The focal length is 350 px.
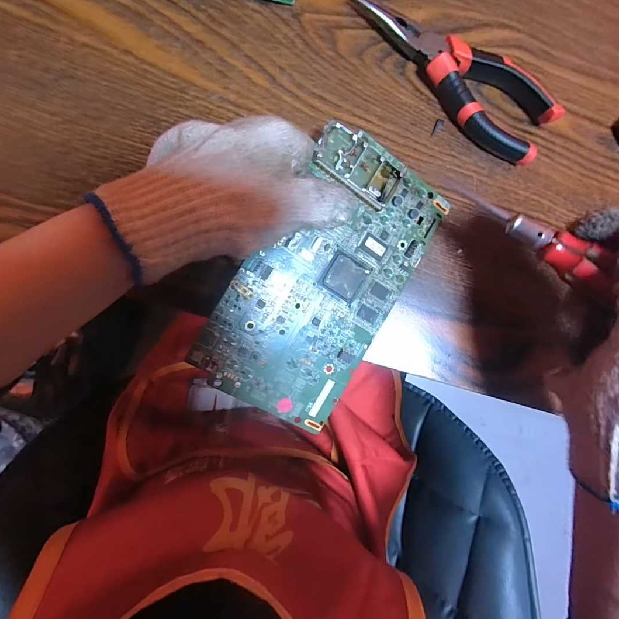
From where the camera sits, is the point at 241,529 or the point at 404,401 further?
the point at 404,401

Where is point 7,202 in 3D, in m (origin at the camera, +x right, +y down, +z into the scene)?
(-0.191, -0.068, 0.223)

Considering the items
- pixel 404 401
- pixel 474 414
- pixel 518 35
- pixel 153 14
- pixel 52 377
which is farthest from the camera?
pixel 474 414

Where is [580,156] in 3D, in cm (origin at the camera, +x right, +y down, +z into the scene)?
(20.3, -11.5, 25.2)

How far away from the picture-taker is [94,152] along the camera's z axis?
22.4 cm

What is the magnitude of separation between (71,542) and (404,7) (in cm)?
39.9

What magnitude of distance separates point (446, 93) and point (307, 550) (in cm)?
32.6

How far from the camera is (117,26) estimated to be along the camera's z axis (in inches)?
8.56

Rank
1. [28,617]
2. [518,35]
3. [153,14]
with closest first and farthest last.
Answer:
[28,617] → [153,14] → [518,35]

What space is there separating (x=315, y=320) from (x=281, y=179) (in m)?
0.093

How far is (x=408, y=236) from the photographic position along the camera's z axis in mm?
239

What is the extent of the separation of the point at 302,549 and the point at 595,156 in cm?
35.5

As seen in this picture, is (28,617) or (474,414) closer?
(28,617)

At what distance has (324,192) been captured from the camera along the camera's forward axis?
19.7cm

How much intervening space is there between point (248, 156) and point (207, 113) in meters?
0.094

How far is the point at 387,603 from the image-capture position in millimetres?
196

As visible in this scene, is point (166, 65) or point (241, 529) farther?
point (241, 529)

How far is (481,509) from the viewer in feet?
1.536

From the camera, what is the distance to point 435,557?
0.494 meters

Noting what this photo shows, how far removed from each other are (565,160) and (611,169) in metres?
0.036

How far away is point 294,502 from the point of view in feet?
0.892

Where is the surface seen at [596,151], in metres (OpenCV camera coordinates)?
(0.216, -0.119, 0.253)

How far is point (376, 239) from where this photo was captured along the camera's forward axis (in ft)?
0.763
